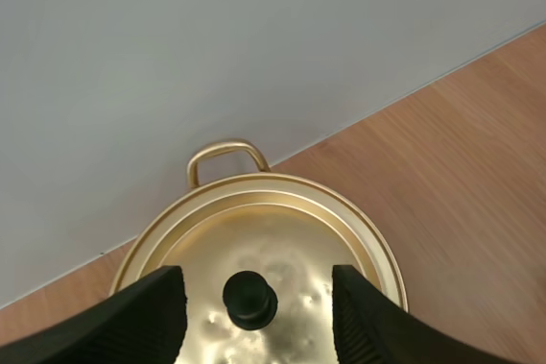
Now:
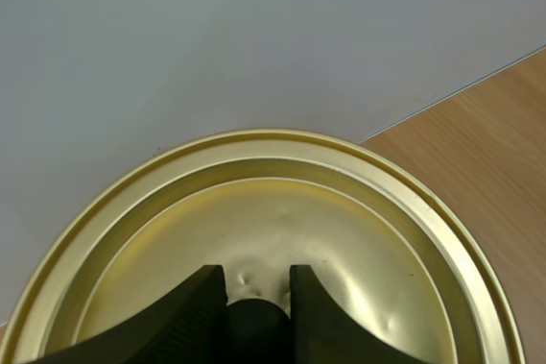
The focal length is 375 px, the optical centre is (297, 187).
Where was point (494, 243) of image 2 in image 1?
[468, 225]
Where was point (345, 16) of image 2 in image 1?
[313, 10]
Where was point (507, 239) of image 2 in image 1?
[480, 221]
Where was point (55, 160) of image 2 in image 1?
[40, 154]
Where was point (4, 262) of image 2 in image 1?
[0, 250]
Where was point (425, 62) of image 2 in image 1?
[400, 51]
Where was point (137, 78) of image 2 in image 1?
[113, 75]
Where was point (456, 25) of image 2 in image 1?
[428, 14]
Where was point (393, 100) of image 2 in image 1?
[371, 88]
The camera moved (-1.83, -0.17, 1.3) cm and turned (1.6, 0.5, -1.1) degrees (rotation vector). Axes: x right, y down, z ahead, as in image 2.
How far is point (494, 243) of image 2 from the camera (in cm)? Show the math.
Match in image 1: (468, 225)
Lens distortion: small
Corrected for the turn = (468, 225) rotated by (-1.6, -0.5, 1.1) degrees = (464, 239)
Shift in x = 464 − 494 = -30 px
Pixels from centre = 464 − 297 = 167 px
Depth = (focal length × move right − pixels from centre × move ahead) / shift = (375 × (-1.83) − 167 × 1.3) / (-30) = (-686.25 − 217.1) / (-30) = -903.35 / (-30) = 30.1 cm
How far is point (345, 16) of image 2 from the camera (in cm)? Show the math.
Match in image 1: (313, 10)
Lens distortion: small
Corrected for the turn = (313, 10) rotated by (-1.6, -0.5, 1.1) degrees = (313, 23)
Shift in x = 313 − 345 = -32 px
Pixels from centre = 313 − 297 = 16 px
Depth = (focal length × move right − pixels from centre × move ahead) / shift = (375 × (-1.83) − 16 × 1.3) / (-32) = (-686.25 − 20.8) / (-32) = -707.05 / (-32) = 22.1 cm
